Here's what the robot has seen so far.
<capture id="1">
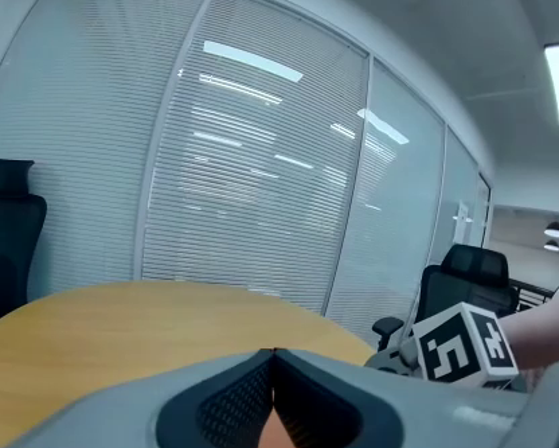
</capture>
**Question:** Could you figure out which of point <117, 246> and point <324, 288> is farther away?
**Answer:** Point <324, 288>.

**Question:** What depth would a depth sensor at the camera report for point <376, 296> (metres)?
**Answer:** 1.41m.

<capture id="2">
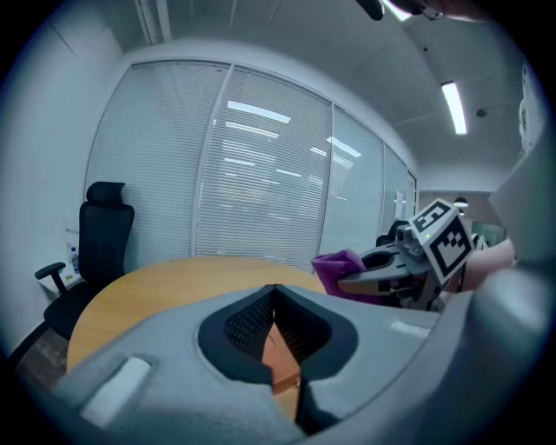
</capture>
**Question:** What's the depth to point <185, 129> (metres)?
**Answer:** 0.75m.

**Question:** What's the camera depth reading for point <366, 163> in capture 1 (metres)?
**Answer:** 1.26m.

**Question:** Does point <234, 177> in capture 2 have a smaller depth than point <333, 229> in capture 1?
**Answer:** Yes.

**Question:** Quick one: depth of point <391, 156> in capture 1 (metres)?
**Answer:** 1.35m.

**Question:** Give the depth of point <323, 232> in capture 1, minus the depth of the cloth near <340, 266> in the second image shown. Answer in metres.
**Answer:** 1.02m.

